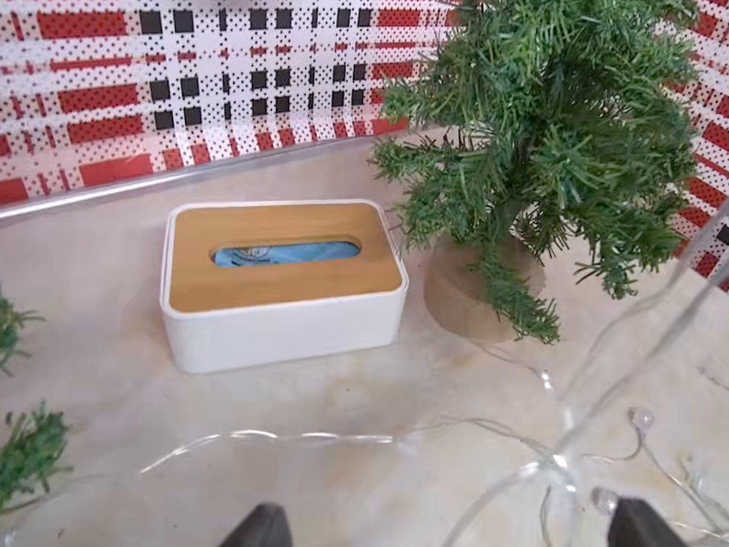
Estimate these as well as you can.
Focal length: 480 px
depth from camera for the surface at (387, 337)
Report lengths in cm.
42.1 centimeters.

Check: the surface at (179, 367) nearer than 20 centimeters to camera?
Nope.

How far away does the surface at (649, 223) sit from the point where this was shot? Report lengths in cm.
29.2 centimeters.

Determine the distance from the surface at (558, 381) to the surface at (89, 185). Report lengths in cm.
52.5 centimeters.

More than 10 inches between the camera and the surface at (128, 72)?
Yep.

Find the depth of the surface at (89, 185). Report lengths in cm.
57.9 centimeters.

